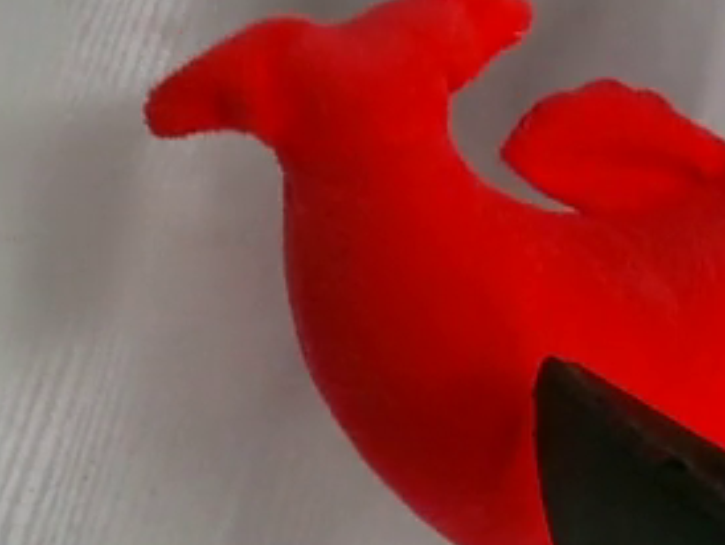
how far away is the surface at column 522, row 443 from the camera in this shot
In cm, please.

16.1 centimetres

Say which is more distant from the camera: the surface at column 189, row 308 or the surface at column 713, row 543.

the surface at column 189, row 308

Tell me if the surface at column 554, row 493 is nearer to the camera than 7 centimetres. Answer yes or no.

no

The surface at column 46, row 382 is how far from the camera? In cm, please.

29.7 centimetres

